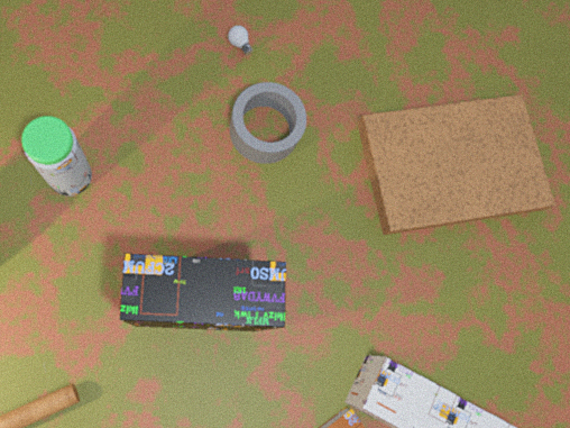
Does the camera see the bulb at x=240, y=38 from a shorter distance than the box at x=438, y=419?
no
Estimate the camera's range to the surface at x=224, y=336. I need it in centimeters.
approximately 70.7 cm
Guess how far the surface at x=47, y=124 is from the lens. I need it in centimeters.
approximately 58.3 cm
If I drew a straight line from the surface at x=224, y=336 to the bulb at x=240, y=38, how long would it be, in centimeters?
approximately 43.3 cm
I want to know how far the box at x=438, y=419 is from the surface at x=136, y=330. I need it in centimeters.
approximately 39.5 cm
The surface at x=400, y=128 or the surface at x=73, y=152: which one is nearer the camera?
the surface at x=73, y=152
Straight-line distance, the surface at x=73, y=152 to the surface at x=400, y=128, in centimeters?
approximately 46.2 cm
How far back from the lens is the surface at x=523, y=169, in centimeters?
approximately 82.4 cm
